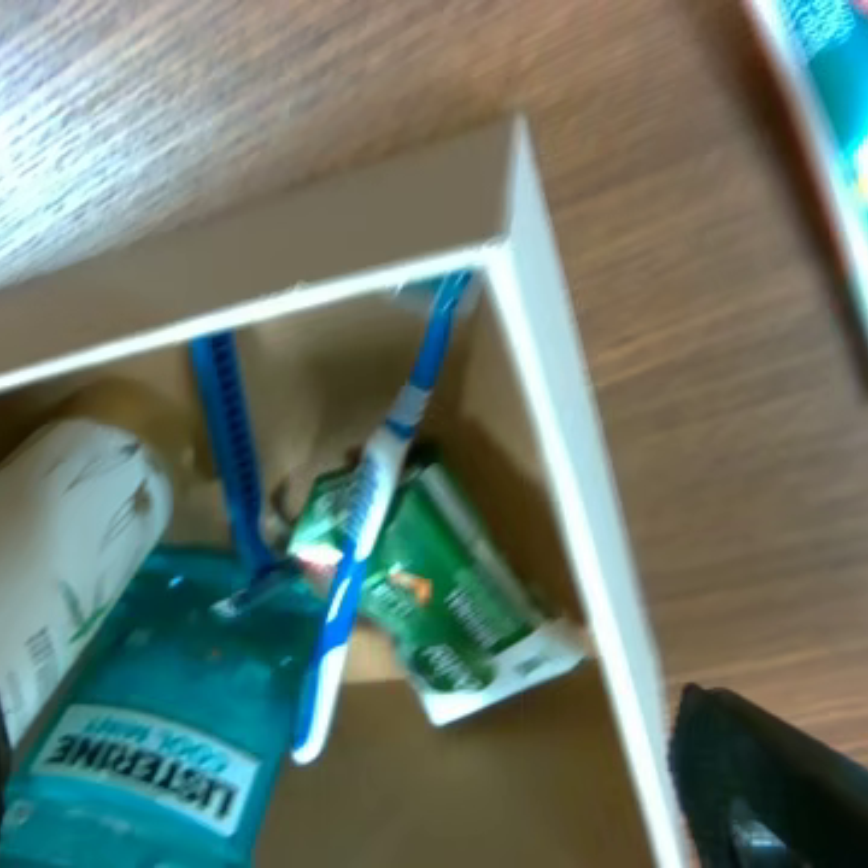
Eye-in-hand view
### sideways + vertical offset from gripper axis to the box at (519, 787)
Right by 49 millimeters and down by 130 millimeters.

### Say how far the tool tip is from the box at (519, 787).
173 millimeters.

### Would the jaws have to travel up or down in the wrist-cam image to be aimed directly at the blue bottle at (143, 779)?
Down.

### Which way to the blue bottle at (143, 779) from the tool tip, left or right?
Left.

